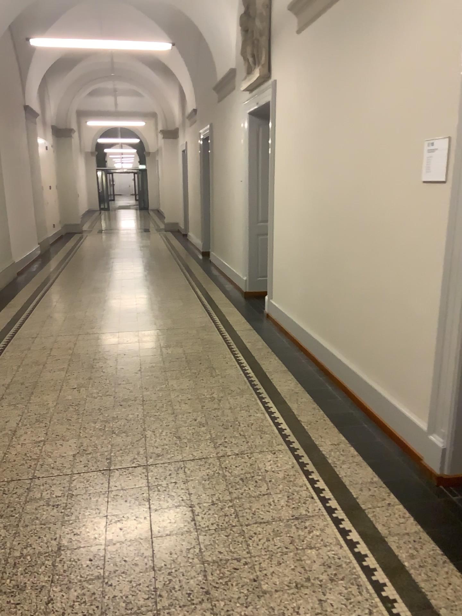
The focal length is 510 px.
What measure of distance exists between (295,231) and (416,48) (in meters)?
2.21

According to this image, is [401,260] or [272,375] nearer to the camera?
[401,260]

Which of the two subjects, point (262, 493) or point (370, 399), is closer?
point (262, 493)

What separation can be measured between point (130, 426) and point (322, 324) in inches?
74.8

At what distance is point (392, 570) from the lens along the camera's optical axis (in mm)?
2047

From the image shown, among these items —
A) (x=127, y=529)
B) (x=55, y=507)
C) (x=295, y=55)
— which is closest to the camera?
(x=127, y=529)

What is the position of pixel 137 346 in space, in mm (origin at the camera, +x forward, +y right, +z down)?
(4789, -873, 426)

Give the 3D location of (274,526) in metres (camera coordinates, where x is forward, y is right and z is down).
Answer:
(2.31, 0.20, 1.02)

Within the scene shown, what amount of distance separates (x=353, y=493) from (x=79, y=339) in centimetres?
326

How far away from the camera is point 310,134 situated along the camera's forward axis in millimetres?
4301

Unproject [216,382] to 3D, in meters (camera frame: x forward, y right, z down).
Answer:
(3.95, -0.10, 0.63)

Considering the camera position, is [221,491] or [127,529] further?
[221,491]

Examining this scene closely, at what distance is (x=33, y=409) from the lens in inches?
138

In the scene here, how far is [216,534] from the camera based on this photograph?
7.43 feet

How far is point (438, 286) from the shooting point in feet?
8.42

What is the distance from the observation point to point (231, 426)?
129 inches

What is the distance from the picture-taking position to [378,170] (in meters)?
3.20

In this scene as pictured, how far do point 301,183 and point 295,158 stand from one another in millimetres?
255

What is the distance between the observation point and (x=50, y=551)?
85.3 inches

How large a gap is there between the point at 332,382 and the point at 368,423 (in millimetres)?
664

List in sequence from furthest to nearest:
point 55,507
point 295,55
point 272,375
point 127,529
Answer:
point 295,55 → point 272,375 → point 55,507 → point 127,529

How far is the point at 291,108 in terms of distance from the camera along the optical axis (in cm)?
470

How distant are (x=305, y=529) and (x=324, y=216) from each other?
8.28ft
